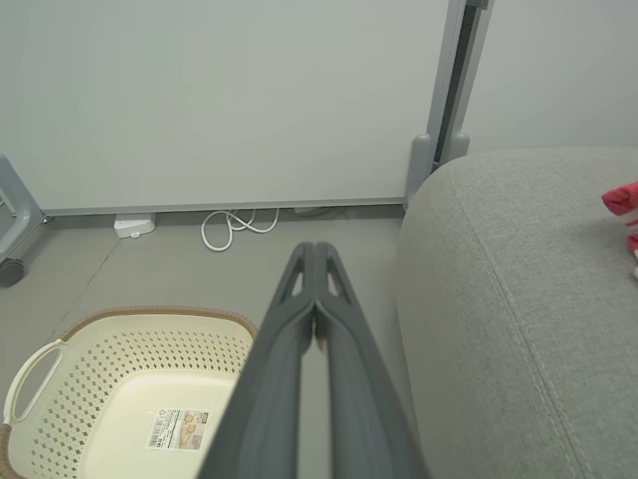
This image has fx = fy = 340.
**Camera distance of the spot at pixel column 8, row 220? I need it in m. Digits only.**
0.921

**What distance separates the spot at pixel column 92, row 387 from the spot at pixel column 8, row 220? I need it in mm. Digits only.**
738

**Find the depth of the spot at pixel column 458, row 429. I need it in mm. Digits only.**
273

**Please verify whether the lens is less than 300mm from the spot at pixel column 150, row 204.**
Nope

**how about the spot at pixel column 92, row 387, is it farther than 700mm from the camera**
Nope

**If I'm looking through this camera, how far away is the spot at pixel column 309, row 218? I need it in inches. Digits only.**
35.1

